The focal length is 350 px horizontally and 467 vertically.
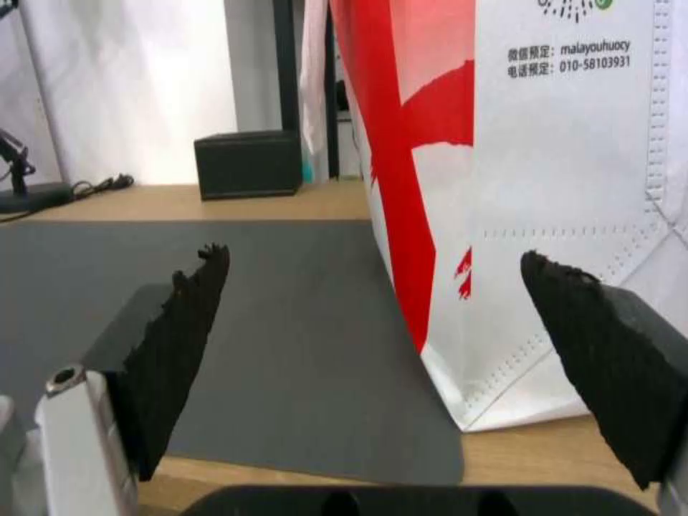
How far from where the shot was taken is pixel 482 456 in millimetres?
212

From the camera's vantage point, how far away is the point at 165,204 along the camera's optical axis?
2.457 feet

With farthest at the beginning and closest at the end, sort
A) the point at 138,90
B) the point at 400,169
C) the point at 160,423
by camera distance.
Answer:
the point at 138,90 > the point at 400,169 > the point at 160,423

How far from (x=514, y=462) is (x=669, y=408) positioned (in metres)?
0.154

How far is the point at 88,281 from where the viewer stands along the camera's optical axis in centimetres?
45.3

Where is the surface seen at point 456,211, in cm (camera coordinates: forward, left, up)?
(19.1, -6.1, 1.8)

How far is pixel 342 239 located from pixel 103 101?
2.555 ft

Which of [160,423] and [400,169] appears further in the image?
[400,169]

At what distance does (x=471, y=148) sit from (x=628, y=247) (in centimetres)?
9.6

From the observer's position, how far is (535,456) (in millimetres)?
208

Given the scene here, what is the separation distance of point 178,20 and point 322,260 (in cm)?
64.6

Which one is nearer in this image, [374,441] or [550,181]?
[550,181]

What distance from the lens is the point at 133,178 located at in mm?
939

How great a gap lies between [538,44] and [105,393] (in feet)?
0.649

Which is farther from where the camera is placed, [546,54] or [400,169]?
[400,169]

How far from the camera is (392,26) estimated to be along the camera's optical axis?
0.649 feet

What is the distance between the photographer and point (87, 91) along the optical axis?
901 mm

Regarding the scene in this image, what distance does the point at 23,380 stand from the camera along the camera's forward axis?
0.302 meters

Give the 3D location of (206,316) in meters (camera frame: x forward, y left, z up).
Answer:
(0.107, 0.043, -0.014)

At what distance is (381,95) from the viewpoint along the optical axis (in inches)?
8.41

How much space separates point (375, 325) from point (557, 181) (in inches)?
7.54

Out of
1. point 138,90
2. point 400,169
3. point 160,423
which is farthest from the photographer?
point 138,90

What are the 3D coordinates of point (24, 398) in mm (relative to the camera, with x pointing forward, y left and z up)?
(280, 260, -87)
